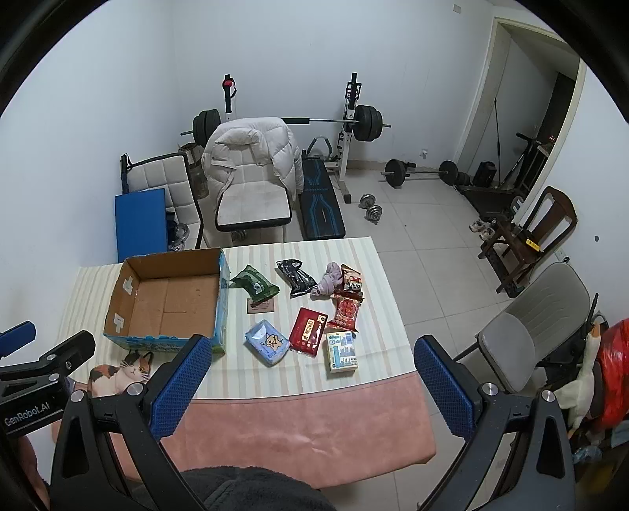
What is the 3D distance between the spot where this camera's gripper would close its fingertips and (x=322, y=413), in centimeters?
43.2

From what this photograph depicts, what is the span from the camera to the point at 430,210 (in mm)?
2023

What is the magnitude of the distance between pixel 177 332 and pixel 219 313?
0.480 feet

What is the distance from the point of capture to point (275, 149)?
1179 millimetres

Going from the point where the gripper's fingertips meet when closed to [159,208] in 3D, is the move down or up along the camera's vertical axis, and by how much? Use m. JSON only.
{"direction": "up", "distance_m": 0.307}

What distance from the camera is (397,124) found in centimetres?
187.8

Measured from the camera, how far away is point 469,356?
1.22 meters

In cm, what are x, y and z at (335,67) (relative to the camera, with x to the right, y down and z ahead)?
(18.3, -157.8, 142.1)

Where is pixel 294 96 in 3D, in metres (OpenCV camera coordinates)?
(-0.142, -1.386, 1.610)

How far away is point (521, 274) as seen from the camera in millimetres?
1526

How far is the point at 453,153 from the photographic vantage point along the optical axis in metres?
2.13

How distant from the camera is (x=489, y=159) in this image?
2.05m

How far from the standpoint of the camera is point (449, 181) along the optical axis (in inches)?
90.83

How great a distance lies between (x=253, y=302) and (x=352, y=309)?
0.818 feet

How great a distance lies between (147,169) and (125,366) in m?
0.85

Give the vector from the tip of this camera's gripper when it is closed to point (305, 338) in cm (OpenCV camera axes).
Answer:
(-1.7, 12.8, 42.4)

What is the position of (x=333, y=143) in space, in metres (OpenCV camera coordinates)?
(0.196, -1.127, 1.994)

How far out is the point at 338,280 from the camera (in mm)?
635

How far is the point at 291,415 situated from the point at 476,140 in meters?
2.81

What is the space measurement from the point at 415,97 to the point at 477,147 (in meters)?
0.95

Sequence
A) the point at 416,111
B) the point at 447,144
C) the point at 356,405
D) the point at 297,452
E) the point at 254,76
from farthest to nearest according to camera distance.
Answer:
the point at 447,144, the point at 416,111, the point at 254,76, the point at 356,405, the point at 297,452

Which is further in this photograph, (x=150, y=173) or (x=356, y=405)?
(x=150, y=173)

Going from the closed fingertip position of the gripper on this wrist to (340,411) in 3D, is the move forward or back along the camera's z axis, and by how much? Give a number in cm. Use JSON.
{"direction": "forward", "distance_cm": 33.5}

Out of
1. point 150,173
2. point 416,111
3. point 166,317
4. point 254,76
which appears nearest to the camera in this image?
point 166,317

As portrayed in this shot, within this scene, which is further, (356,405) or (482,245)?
(482,245)

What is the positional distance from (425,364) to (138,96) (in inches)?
68.18

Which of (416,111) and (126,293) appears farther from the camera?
(416,111)
